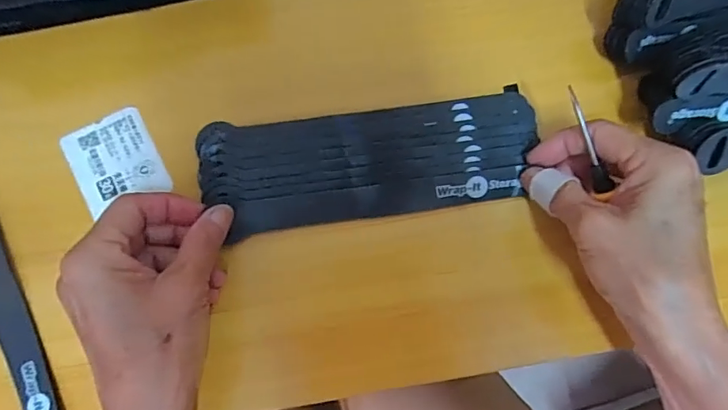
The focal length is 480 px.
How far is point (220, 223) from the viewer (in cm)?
26.1

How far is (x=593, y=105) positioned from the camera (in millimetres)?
302

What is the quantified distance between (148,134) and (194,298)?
11.9 cm

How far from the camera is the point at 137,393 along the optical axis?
7.97 inches

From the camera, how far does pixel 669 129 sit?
267 millimetres

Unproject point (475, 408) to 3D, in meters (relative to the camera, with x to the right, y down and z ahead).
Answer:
(0.089, 0.163, 0.384)

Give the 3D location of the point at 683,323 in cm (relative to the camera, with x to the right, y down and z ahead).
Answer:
(14.0, 5.2, 20.9)

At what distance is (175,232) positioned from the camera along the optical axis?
0.27 meters

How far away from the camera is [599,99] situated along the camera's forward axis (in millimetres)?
301

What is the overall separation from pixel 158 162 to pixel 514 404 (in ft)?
1.11

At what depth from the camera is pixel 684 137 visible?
26.7 centimetres

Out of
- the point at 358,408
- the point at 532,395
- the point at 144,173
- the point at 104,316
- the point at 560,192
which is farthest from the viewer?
the point at 532,395

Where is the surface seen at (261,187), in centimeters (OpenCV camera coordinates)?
(-6.0, -1.0, 28.0)

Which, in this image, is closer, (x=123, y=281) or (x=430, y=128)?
(x=123, y=281)

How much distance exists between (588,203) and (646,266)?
42mm

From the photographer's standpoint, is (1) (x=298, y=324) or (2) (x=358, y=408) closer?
(1) (x=298, y=324)

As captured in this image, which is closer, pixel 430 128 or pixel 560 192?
pixel 560 192

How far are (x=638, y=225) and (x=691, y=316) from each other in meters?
0.04

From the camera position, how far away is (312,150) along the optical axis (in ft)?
0.95

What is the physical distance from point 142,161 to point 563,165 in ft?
0.82

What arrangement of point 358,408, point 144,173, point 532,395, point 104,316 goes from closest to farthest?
1. point 104,316
2. point 144,173
3. point 358,408
4. point 532,395

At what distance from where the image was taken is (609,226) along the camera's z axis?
0.23 meters

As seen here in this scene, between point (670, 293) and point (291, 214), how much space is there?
0.646 ft
